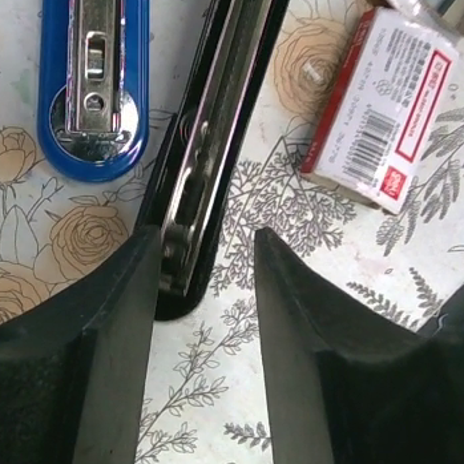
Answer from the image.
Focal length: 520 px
From the tips of the fingers, how far forward along the approach axis is the red label at column 392, row 185? Answer: 3.4 centimeters
Sideways, where's the red label at column 392, row 185 compared to the fingertips? Answer: Right by 6.7 centimeters
